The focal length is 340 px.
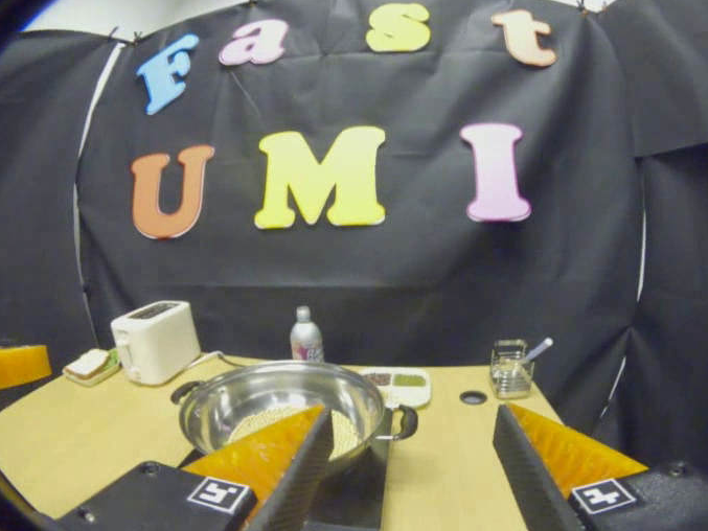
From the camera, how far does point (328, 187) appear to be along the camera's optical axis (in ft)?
2.927

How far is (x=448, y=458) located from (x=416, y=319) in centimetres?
49.8

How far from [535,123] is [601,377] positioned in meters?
0.886

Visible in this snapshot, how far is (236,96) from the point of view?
2.925ft

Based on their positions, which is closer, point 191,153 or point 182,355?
point 182,355

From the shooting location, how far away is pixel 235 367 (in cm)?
77.2

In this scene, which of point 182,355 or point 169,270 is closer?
point 182,355

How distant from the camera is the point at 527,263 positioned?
799 mm

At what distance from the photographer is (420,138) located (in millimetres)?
838

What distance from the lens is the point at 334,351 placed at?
0.906m

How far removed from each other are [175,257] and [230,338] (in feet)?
1.050

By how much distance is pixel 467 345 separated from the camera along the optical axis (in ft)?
2.758

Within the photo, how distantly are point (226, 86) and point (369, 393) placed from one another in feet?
3.480

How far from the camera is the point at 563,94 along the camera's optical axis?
71.8 centimetres

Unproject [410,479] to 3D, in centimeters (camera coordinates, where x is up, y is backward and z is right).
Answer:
(-31.6, -35.2, 6.1)

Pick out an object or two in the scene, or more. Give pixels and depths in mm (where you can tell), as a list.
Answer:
- pot (261,397): 463 mm
- cooktop (346,514)

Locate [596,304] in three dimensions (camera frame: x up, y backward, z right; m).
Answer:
(-0.120, -0.756, 0.673)

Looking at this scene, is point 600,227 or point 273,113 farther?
point 273,113
